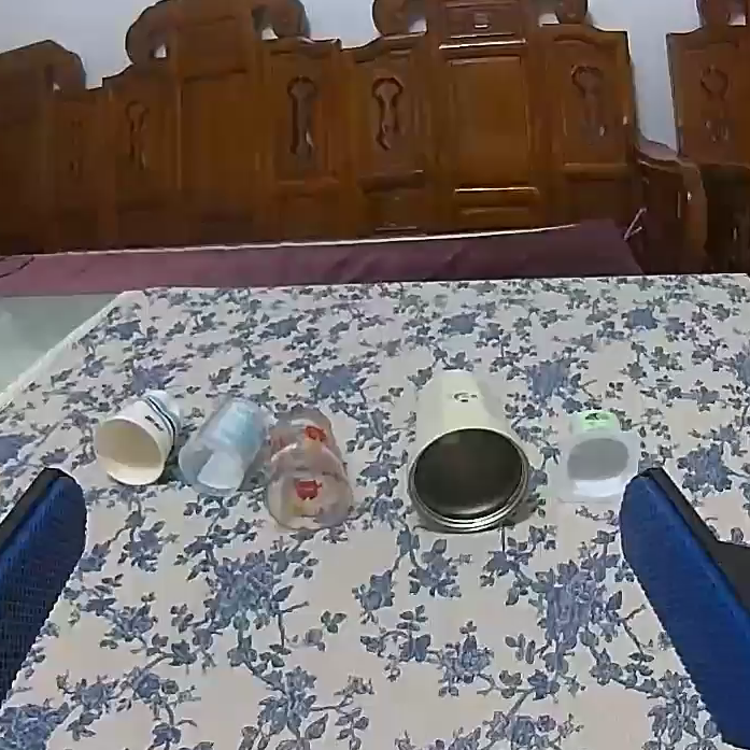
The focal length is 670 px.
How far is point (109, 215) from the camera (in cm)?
181.4
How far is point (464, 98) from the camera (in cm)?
152.7
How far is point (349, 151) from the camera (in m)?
1.616
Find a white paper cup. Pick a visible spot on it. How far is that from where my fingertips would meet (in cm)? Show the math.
Where the fingertips would meet: at (358, 475), depth ≈ 12.9 cm
White paper cup: at (138, 439), depth ≈ 56.3 cm
Forward = object depth − fingertip depth = 56.3 − 12.9 = 43.4 cm
Right of the fingertips ≈ -19.3 cm
Down from the fingertips ≈ 9.5 cm
Distance = √(forward² + right² + down²) = √(43.4² + (-19.3)² + 9.5²) = 48.4 cm
